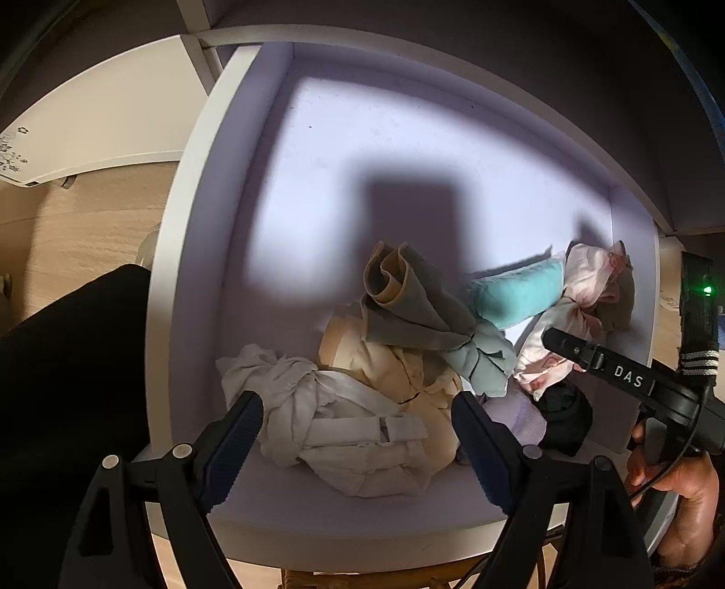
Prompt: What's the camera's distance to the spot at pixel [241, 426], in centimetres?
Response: It's 8.7 centimetres away.

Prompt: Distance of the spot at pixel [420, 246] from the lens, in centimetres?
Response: Depth: 19.1 centimetres.

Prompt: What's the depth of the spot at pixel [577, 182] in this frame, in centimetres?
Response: The depth is 21.0 centimetres.

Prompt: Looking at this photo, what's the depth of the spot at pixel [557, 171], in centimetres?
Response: About 20.5 centimetres from the camera.

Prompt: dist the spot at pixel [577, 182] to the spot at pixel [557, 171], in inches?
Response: Roughly 1.4 inches in a straight line.

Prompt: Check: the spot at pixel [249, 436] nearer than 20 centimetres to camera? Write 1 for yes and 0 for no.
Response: 1

